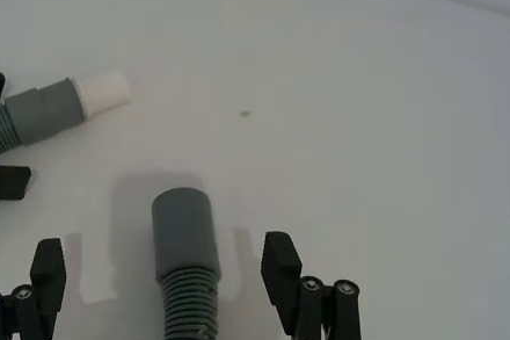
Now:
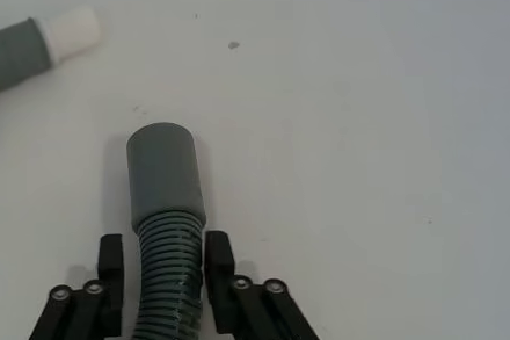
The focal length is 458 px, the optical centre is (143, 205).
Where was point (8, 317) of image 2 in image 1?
out of view
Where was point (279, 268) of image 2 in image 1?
hidden
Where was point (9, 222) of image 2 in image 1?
hidden
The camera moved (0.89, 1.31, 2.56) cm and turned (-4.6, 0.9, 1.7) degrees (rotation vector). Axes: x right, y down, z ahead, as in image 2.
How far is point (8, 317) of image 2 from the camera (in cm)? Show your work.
In image 1: out of view, so can't triangulate
Depth ≈ 18.3 cm
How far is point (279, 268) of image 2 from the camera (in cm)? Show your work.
In image 1: hidden, so can't triangulate
Depth ≈ 18.1 cm
